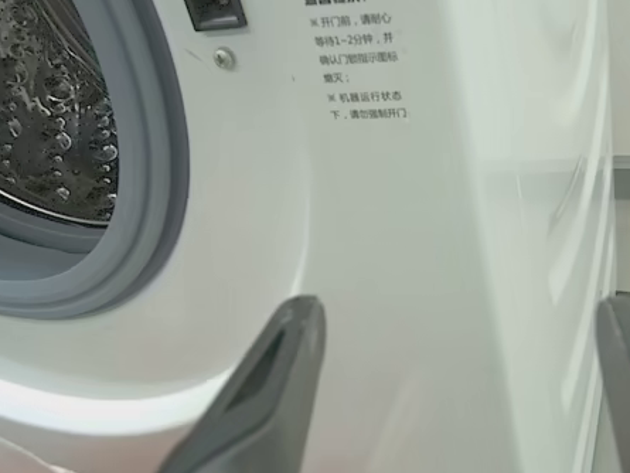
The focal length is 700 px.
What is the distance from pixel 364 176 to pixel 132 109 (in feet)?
0.323

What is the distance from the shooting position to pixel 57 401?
16.50 inches

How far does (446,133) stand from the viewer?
0.220 m

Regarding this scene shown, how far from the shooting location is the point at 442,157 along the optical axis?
0.738ft

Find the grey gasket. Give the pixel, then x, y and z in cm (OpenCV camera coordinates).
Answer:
(149, 172), at (-6.7, -2.5, 29.7)

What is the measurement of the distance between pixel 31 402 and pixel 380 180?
0.948 ft

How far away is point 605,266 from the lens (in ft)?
1.975

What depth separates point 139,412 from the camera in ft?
1.268

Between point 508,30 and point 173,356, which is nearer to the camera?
point 508,30

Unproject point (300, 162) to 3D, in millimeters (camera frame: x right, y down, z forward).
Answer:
(-6, -26, 252)

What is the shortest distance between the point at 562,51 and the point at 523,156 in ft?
0.382

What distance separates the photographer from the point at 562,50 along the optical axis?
0.369 metres

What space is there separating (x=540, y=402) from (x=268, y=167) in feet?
0.558

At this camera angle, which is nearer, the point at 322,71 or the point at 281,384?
the point at 281,384

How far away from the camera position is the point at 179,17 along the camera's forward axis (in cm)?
25.7

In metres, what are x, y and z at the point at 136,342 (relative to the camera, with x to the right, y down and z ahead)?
(-0.092, 0.055, 0.370)

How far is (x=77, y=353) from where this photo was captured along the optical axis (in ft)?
1.300

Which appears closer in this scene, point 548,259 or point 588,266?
point 548,259
